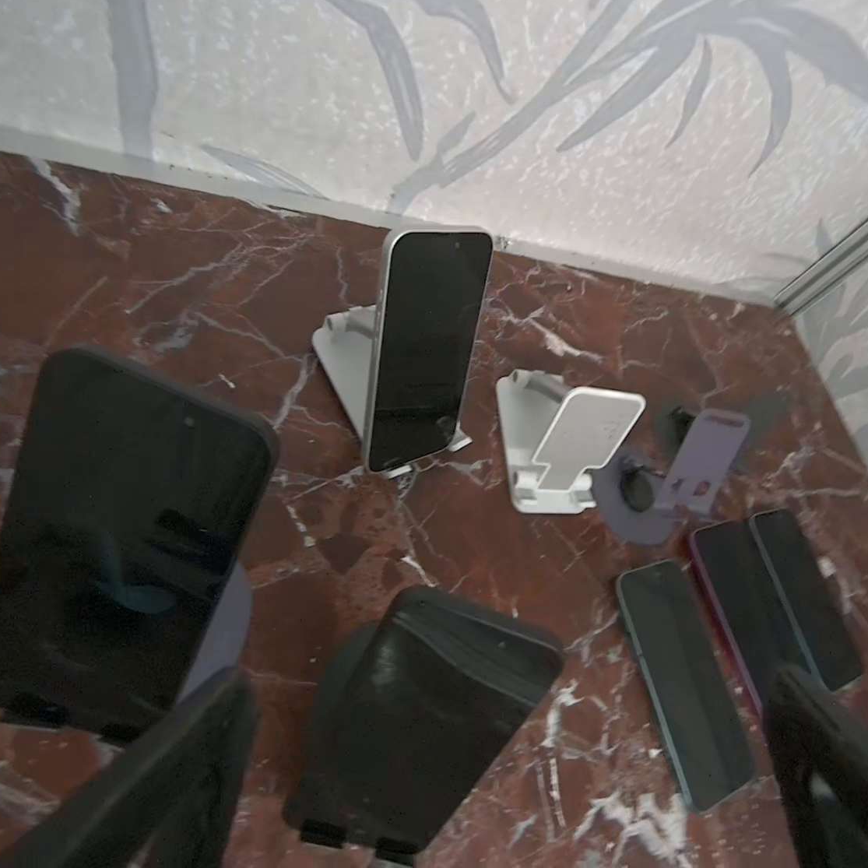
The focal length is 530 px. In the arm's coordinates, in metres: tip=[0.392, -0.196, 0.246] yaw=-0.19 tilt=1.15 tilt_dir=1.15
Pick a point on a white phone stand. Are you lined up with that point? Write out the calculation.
White phone stand: at (567, 428)
Spot straight below the gripper: (316, 764)
Offset right in the picture: about 0.126 m
Offset up in the picture: about 0.180 m
Picture right, in the arm's axes = (cos(yaw), sin(yaw)) = (cos(-0.19), sin(-0.19)) = (0.982, -0.189)
Picture up, in the arm's axes = (-sin(yaw), cos(yaw)) = (0.189, 0.982)
Move = offset right * picture right + offset up * picture up = 0.126 * (0.982, -0.189) + 0.180 * (0.189, 0.982) = (0.158, 0.153) m
New position = tip + move = (0.392, -0.196) + (0.158, 0.153) = (0.550, -0.043) m
Distance to move = sqrt(0.158^2 + 0.153^2) = 0.220 m
Lined up (within 0.02 m)? 0.220 >= 0.02, so no
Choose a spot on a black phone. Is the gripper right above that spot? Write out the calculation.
Black phone: at (701, 729)
Spot straight below the gripper: (316, 764)
Offset right in the picture: about 0.269 m
Offset up in the picture: about 0.024 m
Picture right, in the arm's axes = (cos(yaw), sin(yaw)) = (cos(-0.19), sin(-0.19)) = (0.982, -0.189)
Picture up, in the arm's axes = (-sin(yaw), cos(yaw)) = (0.189, 0.982)
Move = offset right * picture right + offset up * picture up = 0.269 * (0.982, -0.189) + 0.024 * (0.189, 0.982) = (0.269, -0.027) m
New position = tip + move = (0.392, -0.196) + (0.269, -0.027) = (0.661, -0.223) m
Distance to move = sqrt(0.269^2 + (-0.027)^2) = 0.270 m
Lined up (within 0.02 m)? 0.270 >= 0.02, so no
